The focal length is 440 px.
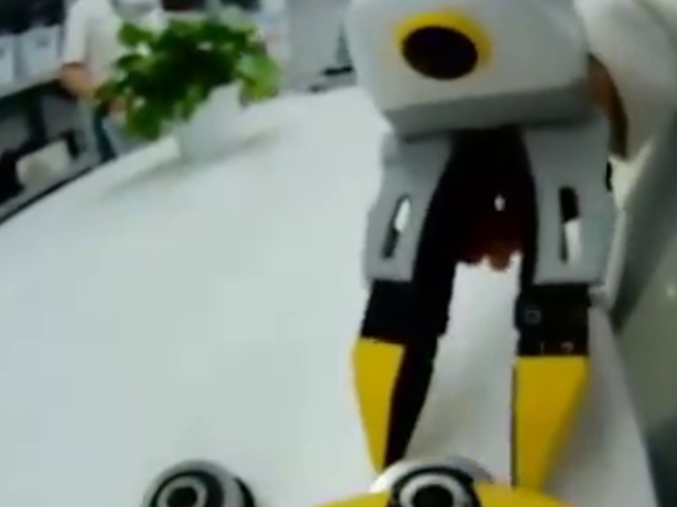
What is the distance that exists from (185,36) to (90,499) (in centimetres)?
75.1

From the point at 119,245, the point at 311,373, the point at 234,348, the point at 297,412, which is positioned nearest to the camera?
the point at 297,412

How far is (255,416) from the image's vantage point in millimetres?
190

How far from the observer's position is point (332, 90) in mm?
1804

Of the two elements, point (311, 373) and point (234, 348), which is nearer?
point (311, 373)

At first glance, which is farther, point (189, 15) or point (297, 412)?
point (189, 15)

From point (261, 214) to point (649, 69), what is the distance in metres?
0.363

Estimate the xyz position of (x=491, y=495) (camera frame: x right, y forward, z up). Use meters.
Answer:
(0.035, 0.091, -0.059)

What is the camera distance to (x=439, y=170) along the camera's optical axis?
0.156m

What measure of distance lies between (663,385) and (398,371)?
0.478 ft

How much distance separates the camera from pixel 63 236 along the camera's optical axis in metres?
0.569

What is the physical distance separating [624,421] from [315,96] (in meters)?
1.693

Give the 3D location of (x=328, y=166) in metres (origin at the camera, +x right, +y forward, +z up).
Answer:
(-0.016, 0.573, 0.114)

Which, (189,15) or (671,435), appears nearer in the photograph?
(671,435)

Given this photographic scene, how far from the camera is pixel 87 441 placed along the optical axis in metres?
0.190

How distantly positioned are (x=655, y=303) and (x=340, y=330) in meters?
0.179

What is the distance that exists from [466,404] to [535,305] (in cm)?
7.0

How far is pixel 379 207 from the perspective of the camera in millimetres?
167

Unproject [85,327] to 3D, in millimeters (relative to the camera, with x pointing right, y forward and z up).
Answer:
(-200, 300, -52)

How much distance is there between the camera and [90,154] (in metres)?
2.308

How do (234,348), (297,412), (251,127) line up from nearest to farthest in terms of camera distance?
(297,412) → (234,348) → (251,127)

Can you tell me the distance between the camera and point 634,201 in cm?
23.2

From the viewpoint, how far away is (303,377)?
0.209m
